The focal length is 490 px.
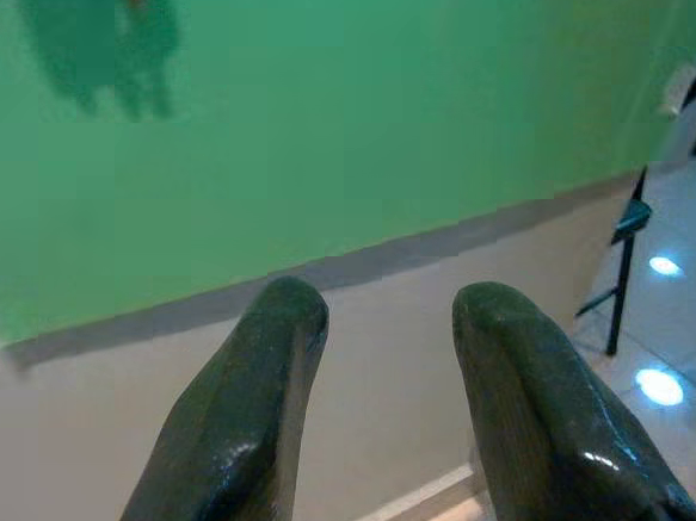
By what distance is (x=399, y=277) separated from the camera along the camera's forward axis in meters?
0.442

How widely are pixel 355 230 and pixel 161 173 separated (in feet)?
0.496

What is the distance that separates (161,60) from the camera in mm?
240

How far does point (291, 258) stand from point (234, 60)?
0.483 feet

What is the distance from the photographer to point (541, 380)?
6.5 cm

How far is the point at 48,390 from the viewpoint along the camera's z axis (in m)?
0.329

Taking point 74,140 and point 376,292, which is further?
point 376,292

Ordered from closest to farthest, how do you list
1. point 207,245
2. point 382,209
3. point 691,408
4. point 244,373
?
point 244,373 → point 207,245 → point 382,209 → point 691,408

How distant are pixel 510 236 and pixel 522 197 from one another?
56mm

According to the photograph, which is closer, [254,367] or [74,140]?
[254,367]

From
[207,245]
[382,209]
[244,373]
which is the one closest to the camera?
[244,373]

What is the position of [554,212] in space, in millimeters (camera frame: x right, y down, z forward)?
(218, -50, 508)

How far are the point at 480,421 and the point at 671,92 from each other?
514 mm

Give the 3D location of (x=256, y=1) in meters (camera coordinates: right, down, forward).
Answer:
(-0.047, -0.133, 0.245)

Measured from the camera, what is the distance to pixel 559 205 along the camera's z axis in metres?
0.504

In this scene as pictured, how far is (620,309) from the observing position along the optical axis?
1014 mm

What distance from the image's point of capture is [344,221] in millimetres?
361

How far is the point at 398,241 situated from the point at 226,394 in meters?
0.357

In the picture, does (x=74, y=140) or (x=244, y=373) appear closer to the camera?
(x=244, y=373)

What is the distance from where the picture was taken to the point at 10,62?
0.697ft

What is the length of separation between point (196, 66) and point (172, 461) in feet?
0.776

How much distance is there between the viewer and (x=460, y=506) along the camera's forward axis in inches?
32.97

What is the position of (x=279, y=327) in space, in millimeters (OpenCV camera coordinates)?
(-11, 10, 75)
